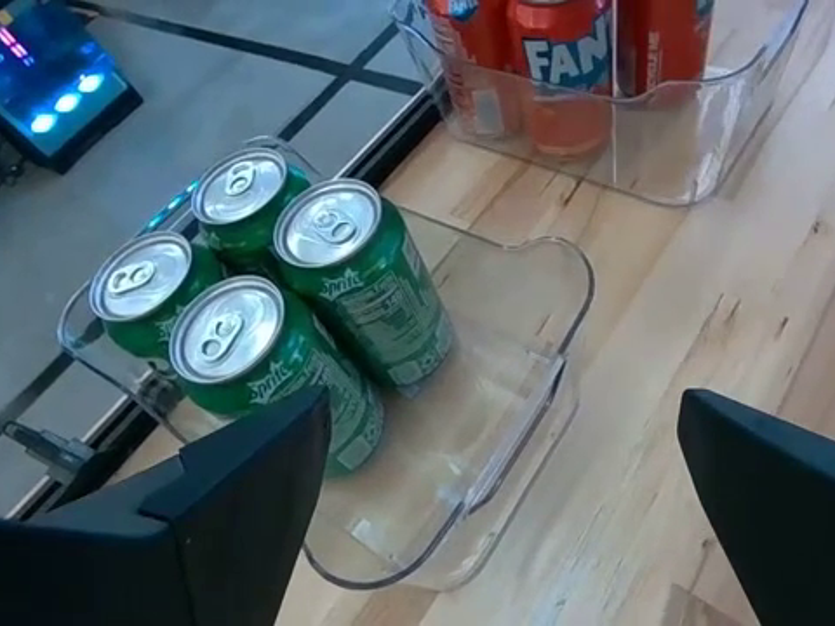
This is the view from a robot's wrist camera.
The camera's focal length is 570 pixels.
Could you tell me how far to the left or right the green can located at [253, 350] is from the fingers? Roughly is fine. Don't use digits.
left: ten centimetres
What is the up/down distance the TCP must travel in the tool frame to align with the red soda can located at [486, 115]? Roughly is fine. Don't use digits.
up: five centimetres
How far does the hand have to reach forward to get level with the red soda can located at [486, 115]? Roughly is fine. Don't use digits.
thirty-five centimetres
Does the TCP fall short of the green can located at [253, 350] after 30 centimetres along its heading? (Y/N)
N
